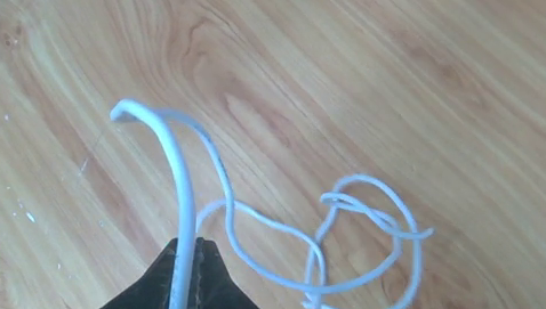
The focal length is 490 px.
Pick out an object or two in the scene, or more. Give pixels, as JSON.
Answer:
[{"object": "white cable", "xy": [178, 179]}]

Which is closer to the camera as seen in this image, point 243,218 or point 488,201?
point 488,201

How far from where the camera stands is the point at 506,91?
23.9 cm

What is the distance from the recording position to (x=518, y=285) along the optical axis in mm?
226

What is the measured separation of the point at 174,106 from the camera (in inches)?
11.00

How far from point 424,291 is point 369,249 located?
3.1 cm

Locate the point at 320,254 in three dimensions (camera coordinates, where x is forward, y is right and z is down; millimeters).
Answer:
(248, 23, 51)

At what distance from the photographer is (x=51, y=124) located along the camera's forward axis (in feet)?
0.981

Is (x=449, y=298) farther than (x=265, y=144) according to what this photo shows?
No

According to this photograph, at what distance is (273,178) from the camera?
0.259 m

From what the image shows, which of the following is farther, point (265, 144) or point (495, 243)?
point (265, 144)

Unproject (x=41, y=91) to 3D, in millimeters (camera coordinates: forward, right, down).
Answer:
(304, -150, -41)

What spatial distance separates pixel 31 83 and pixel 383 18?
0.716ft

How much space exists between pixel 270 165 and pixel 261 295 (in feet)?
0.224

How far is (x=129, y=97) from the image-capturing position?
0.942 feet

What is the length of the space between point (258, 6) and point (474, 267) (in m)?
0.170

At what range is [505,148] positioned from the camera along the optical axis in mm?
235

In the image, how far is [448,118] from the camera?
243 mm
